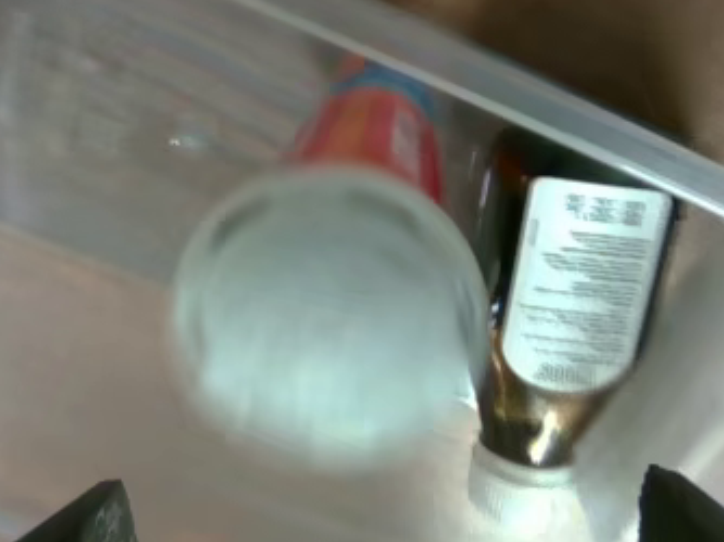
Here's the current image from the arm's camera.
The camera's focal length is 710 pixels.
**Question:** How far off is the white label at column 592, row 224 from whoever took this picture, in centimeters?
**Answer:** 17.3 centimeters

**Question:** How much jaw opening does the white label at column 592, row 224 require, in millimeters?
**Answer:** 35 millimeters

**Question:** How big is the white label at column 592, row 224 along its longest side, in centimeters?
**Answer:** 5.5 centimeters

